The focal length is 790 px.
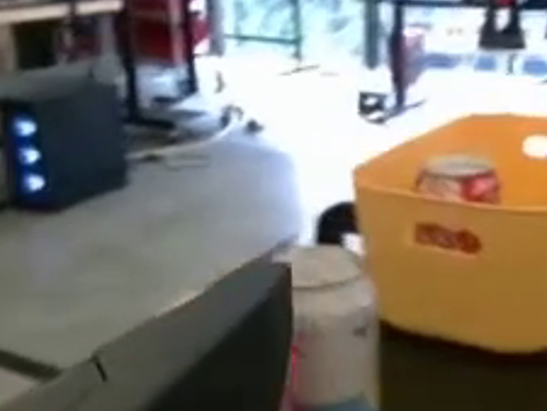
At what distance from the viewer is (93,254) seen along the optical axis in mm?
3057

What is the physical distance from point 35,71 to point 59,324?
61.52 inches

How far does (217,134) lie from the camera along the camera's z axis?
4.437 meters

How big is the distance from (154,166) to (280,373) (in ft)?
13.216

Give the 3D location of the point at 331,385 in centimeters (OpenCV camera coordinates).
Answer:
(3.1, 9.2, 41.0)

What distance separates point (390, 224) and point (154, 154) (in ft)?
11.982

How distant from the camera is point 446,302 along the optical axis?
542 millimetres

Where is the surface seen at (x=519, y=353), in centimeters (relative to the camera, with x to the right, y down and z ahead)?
(17.4, 10.6, 54.2)

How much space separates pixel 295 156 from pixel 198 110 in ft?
2.411

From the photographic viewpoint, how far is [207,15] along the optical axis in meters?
4.621

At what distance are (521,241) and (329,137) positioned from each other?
377.1cm

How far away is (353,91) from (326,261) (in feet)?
13.875

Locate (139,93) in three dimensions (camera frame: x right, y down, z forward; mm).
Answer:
(-711, -623, 4569)

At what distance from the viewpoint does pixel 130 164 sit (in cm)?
417.6

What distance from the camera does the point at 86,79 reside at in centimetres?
357.6

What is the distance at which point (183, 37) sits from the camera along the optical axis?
14.472 ft

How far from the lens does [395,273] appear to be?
0.550m

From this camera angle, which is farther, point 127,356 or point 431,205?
point 431,205

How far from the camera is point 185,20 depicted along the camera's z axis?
440.6 cm
